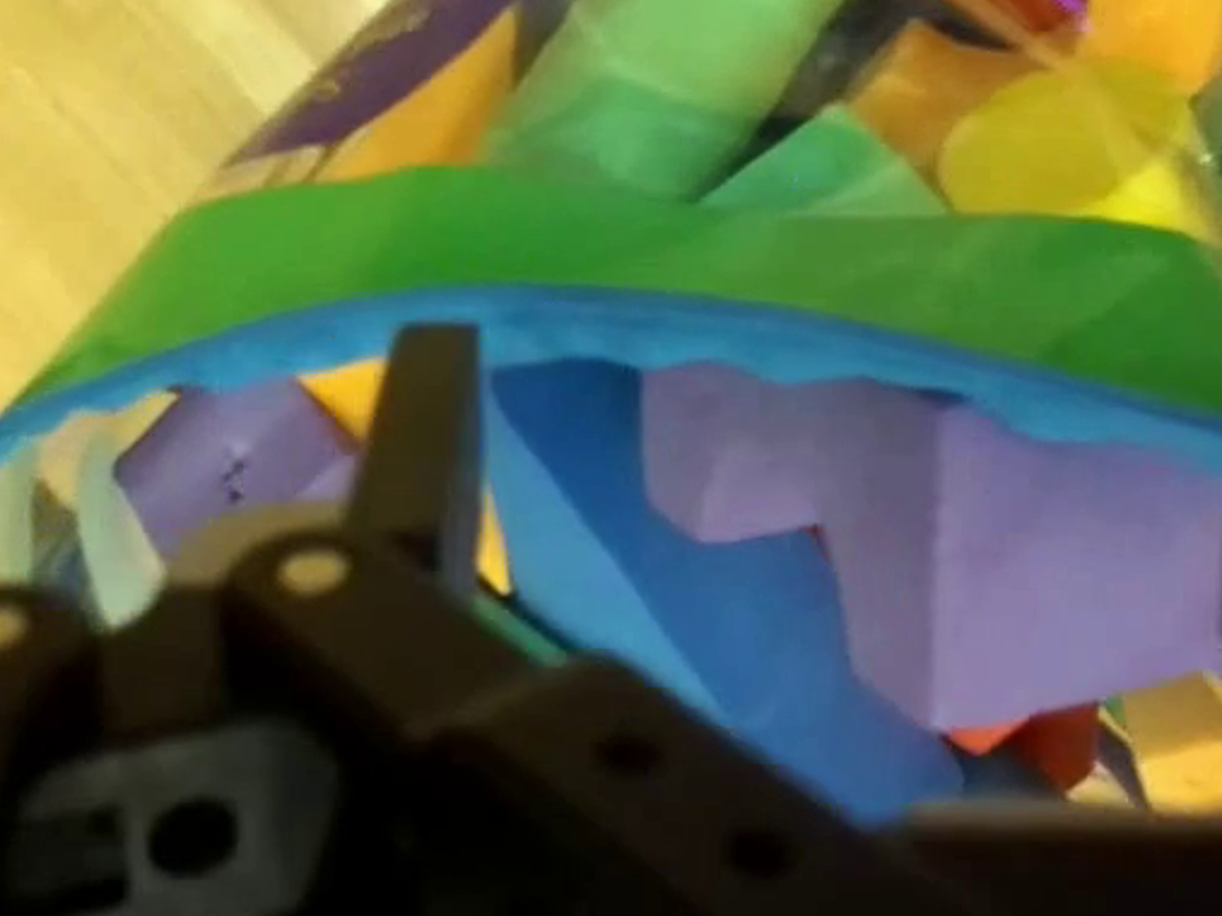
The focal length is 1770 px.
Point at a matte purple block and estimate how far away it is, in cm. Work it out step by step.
Position in the image: (242, 449)
Endpoints: (125, 493), (328, 418)
Size in the image = √((328 − 125)² + (493 − 418)²) = 216 px
Actual size ≈ 3.9 cm
Distance from the camera = focal length × actual size ÷ size in the image = 1770 × 3.9 ÷ 216 = 32.0 cm
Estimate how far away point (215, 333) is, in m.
0.19
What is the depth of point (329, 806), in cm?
11.4
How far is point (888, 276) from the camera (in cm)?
19.0
